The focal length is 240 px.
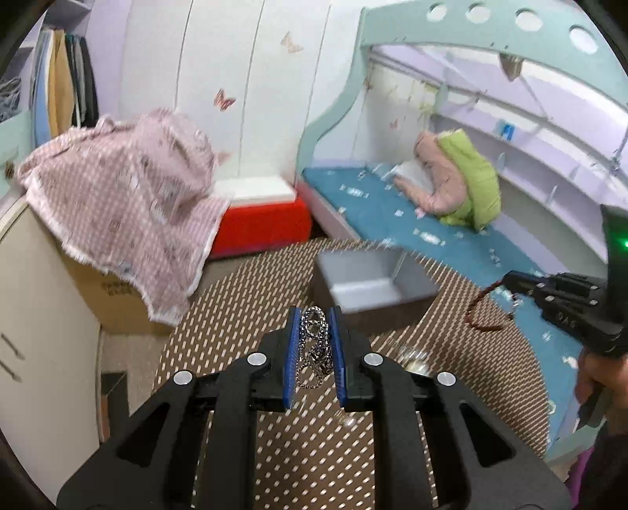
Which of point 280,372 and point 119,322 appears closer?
point 280,372

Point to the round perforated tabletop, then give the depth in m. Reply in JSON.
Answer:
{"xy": [243, 297], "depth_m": 0.305}

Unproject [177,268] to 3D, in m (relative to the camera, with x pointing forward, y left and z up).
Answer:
(0.743, 0.474, -0.054)

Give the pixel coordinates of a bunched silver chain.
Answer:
[314,345]

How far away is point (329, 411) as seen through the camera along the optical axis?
0.202m

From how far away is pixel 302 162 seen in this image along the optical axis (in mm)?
1497

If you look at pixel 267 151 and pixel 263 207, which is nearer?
pixel 263 207

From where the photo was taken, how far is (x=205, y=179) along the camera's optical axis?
1.020 metres

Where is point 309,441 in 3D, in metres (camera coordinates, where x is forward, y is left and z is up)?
(0.174, 0.005, -0.177)

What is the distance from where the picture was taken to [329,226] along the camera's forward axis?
1256mm

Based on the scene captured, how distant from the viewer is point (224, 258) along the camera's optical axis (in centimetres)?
135.4

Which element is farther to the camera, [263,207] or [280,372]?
[263,207]

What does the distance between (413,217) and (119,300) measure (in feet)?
4.854

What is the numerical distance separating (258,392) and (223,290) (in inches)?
10.52

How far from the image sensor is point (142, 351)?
0.806 meters

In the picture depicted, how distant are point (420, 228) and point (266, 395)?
124.2 cm

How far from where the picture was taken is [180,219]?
0.976 metres

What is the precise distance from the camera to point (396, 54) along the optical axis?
1.161 metres

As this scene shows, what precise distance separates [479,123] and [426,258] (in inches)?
64.48
